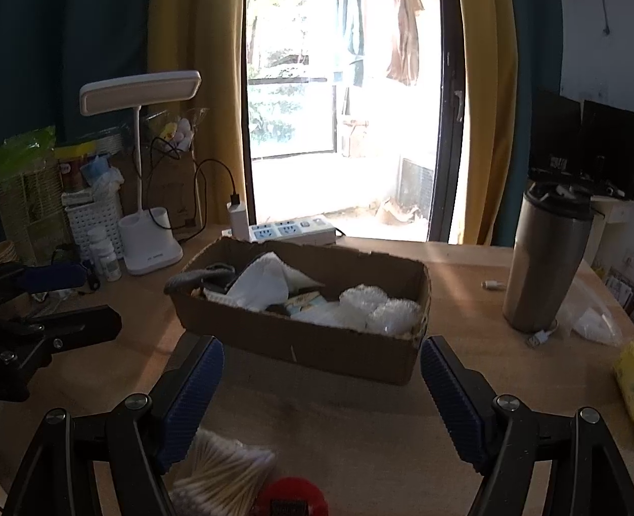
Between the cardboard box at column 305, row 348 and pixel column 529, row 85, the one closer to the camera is the cardboard box at column 305, row 348.
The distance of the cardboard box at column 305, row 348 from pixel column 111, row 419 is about 22.1 cm.
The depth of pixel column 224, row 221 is 70.0 cm.
